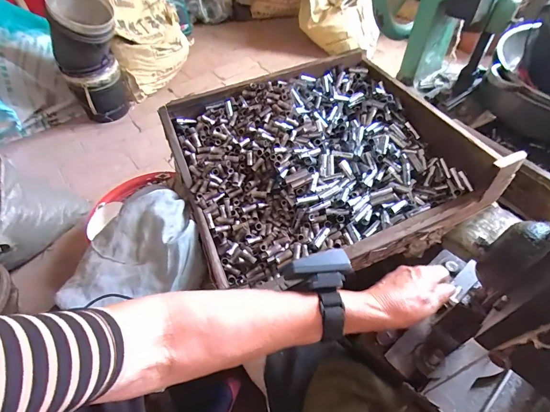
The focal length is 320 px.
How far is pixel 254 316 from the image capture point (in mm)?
302

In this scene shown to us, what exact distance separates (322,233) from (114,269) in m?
0.312

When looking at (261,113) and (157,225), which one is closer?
(157,225)

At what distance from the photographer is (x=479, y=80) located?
2.488ft

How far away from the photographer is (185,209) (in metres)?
0.541

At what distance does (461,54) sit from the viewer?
0.858 meters

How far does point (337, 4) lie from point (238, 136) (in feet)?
4.934

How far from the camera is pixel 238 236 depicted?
0.501 m

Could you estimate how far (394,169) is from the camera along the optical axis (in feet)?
1.788

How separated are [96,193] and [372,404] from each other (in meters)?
1.110

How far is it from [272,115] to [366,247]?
0.288m

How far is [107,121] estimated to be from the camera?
1414mm

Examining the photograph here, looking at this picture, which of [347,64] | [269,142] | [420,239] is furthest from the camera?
[347,64]

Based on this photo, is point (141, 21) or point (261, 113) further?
point (141, 21)

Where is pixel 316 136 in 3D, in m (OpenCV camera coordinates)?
(0.073, -0.123, 0.572)

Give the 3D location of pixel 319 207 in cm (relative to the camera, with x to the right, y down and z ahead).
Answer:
(7.1, 0.2, 51.6)

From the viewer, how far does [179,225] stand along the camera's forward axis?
0.495 meters

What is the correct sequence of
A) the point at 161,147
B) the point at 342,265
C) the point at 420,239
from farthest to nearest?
the point at 161,147
the point at 420,239
the point at 342,265

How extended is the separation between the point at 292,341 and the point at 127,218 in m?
0.321

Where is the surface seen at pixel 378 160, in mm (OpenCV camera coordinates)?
(179, -78, 557)

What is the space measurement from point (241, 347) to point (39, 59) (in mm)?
1434

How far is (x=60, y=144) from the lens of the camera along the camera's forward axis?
1269 mm
